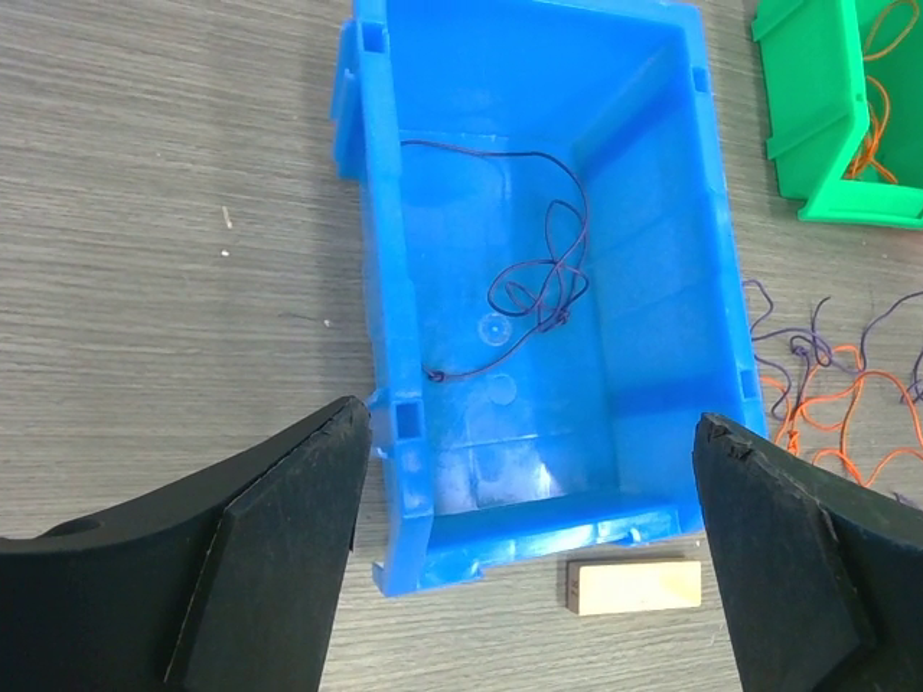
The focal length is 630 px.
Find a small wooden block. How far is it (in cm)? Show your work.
Pixel: (656, 584)
Edge pixels: (633, 563), (635, 612)
Apparent size = √((635 − 633)² + (612 − 563)²) = 49 px
Actual size ≈ 2.5 cm
Distance from the camera = focal length × actual size ÷ apparent size = 630 × 2.5 ÷ 49 = 32.1 cm
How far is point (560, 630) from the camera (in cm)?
32.4
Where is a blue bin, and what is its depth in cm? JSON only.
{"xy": [537, 450], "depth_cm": 33.4}
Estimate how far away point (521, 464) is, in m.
0.329
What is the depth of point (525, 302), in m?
0.344
